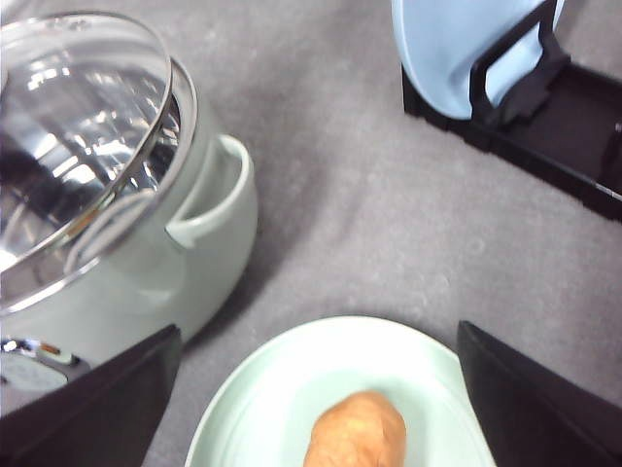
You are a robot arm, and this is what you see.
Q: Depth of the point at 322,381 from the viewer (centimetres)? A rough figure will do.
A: 30 centimetres
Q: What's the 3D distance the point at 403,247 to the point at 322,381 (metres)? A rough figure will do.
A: 0.12 metres
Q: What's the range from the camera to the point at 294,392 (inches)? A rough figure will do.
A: 12 inches
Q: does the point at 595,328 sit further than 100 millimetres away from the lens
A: Yes
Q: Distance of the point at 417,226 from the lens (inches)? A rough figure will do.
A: 14 inches
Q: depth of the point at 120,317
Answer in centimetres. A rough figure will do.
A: 26 centimetres
